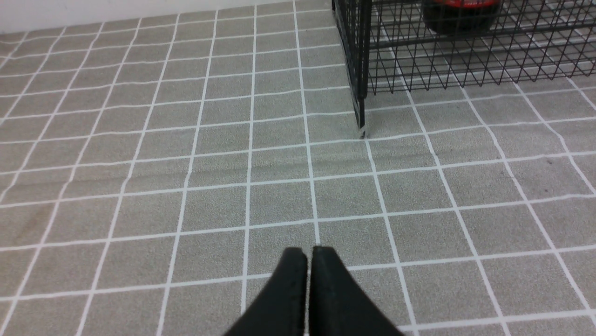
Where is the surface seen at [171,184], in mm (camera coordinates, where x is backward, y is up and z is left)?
(-317, -8, 97)

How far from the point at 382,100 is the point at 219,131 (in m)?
0.147

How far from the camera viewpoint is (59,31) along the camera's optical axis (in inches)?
20.26

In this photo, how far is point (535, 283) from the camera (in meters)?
0.246

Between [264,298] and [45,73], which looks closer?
[264,298]

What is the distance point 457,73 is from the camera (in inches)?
15.58

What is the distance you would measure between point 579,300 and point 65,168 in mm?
367

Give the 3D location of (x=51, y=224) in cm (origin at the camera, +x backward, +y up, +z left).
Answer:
(-29.6, -3.6, 17.4)

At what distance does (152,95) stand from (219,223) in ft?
0.589

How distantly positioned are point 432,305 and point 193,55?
0.346 metres

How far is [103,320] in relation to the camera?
0.243 meters

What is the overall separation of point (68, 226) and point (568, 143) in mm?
375

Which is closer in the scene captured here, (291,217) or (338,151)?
(291,217)

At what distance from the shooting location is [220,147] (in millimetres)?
343

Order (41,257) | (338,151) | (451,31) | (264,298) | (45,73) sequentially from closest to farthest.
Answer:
(264,298), (41,257), (338,151), (451,31), (45,73)

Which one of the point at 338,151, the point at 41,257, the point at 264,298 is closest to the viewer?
the point at 264,298

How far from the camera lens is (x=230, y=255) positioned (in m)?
0.270

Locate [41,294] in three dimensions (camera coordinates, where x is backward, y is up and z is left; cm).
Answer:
(-25.7, -7.4, 15.7)

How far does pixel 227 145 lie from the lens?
34.6 cm

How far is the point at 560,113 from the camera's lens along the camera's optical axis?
352 mm

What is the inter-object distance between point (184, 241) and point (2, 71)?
1.125 feet

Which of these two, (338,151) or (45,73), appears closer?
(338,151)

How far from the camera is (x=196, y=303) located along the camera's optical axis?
0.813 feet
